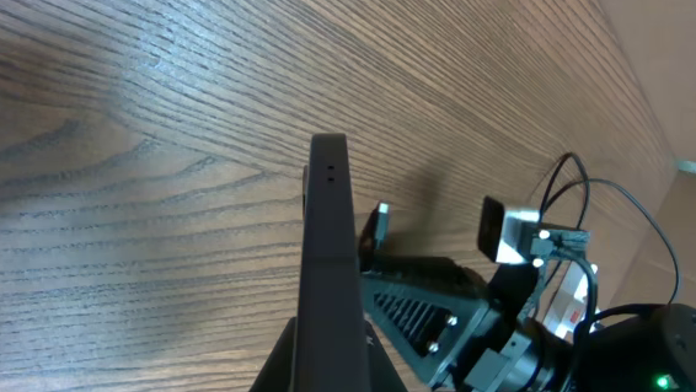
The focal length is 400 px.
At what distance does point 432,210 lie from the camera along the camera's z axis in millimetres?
346

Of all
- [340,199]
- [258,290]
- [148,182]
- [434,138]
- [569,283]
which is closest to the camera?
[340,199]

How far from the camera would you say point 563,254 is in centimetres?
26.7

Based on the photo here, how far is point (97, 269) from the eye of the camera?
186 mm

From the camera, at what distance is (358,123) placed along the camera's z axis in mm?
259

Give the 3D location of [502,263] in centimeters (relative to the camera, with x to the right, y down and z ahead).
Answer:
(10.5, 4.6, 27.6)

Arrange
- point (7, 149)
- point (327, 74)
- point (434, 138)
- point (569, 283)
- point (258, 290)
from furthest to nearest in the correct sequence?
point (569, 283) → point (434, 138) → point (258, 290) → point (327, 74) → point (7, 149)

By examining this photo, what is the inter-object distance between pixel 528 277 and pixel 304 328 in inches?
9.03

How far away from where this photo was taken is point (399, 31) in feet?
0.835

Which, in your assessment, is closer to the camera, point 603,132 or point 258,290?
point 258,290

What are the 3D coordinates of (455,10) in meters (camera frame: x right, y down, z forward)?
(0.075, -0.130, 0.280)

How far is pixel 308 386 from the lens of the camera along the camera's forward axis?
0.065 m

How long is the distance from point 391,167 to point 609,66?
35.7 cm

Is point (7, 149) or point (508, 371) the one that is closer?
point (7, 149)

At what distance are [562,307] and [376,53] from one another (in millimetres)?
574

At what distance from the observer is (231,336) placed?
0.253 metres

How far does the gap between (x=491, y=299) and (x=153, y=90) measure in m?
0.225

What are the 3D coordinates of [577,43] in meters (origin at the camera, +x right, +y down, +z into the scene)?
(0.232, -0.155, 0.409)

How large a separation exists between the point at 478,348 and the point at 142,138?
0.742 ft

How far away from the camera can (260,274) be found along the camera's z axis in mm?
250

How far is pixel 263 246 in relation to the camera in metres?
0.245

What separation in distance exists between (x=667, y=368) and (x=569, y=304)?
45.7cm

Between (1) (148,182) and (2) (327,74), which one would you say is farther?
(2) (327,74)
